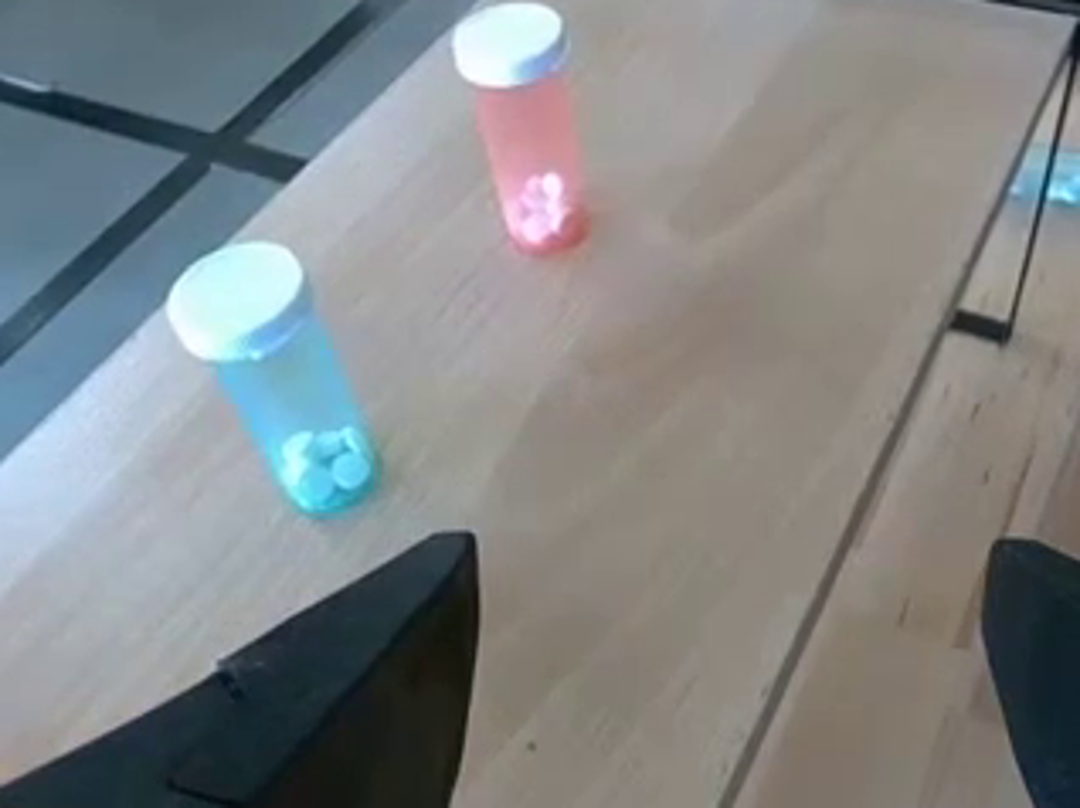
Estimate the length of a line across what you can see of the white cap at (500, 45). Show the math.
Actual size ~ 2.7 cm
Endpoints: (453, 45), (565, 45)
Apparent size = 565 - 453 = 112 px
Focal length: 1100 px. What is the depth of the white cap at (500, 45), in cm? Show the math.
Depth = focal length * actual size / apparent size = 1100 * 2.7 / 112 = 26.5 cm
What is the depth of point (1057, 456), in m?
0.421
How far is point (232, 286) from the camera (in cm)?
21.1
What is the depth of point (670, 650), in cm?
22.0
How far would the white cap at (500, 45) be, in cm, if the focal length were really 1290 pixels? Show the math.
Depth = focal length * actual size / apparent size = 1290 * 2.7 / 112 = 31.1 cm
